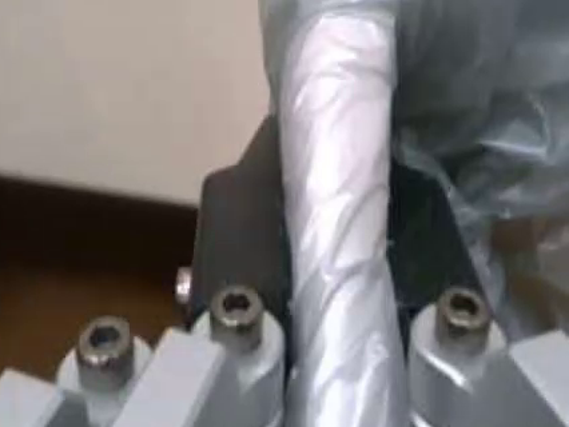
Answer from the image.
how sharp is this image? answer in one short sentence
it's fairly soft and blurry, with little fine detail.
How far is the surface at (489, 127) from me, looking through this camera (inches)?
Along the camera's viewing axis, the surface at (489, 127) is 6.4 in out.
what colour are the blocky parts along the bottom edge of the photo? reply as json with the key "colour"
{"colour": "light grey"}
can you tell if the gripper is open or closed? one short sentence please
it's hard to tell, since the fingertips aren't clearly visible in this view.
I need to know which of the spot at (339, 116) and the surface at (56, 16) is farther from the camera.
Of the two, the spot at (339, 116) and the surface at (56, 16), the farther is the surface at (56, 16).
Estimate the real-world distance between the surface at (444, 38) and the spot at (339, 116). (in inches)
The 3D distance between the surface at (444, 38) and the spot at (339, 116) comes to 1.6 in.
